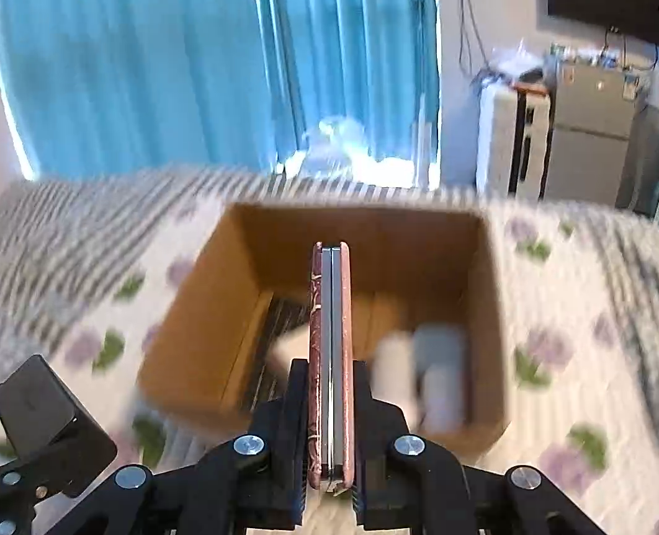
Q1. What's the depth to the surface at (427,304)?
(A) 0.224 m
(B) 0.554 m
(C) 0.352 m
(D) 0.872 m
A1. (C) 0.352 m

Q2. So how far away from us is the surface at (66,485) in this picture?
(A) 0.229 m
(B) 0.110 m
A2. (B) 0.110 m

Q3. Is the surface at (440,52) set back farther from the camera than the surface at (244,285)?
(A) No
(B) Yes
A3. (B) Yes

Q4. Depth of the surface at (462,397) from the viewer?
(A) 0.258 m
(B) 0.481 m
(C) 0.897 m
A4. (A) 0.258 m

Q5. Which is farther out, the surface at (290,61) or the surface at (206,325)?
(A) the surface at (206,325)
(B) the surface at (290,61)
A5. (B) the surface at (290,61)

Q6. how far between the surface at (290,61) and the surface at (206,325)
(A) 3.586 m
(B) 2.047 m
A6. (B) 2.047 m

